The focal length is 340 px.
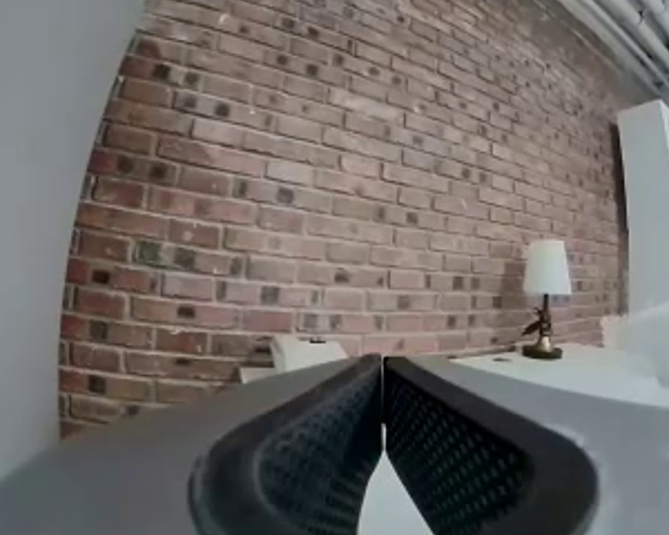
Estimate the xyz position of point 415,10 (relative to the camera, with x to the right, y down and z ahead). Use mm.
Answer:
(257, -848, 888)

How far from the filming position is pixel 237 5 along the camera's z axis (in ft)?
2.280

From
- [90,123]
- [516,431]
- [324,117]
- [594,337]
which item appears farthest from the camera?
[594,337]

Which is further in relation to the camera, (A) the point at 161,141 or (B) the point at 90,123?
(A) the point at 161,141

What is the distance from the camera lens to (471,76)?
0.981 meters

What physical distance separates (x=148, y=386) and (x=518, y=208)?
3.951ft

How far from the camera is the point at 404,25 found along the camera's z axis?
0.877 metres

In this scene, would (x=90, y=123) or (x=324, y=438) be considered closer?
(x=324, y=438)

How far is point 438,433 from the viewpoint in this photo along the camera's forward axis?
79 mm

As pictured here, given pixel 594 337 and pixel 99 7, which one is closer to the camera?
pixel 99 7

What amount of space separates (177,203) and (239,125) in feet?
0.746

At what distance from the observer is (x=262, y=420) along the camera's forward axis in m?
0.073

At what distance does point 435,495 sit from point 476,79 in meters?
1.247

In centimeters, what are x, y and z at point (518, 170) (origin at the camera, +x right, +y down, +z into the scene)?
(66.5, -33.5, 107.2)

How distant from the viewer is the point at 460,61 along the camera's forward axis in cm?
96.4

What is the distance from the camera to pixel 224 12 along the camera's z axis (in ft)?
2.249

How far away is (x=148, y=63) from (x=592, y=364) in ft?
4.680

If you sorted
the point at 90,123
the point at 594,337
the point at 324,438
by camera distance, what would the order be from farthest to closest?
the point at 594,337
the point at 90,123
the point at 324,438

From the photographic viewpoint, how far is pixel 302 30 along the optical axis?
2.499 feet

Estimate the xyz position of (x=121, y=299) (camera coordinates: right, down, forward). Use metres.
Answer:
(-0.443, 0.080, 0.667)

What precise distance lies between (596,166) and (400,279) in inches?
49.64

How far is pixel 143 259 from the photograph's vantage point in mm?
680

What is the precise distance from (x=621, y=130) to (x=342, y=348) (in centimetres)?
177.0
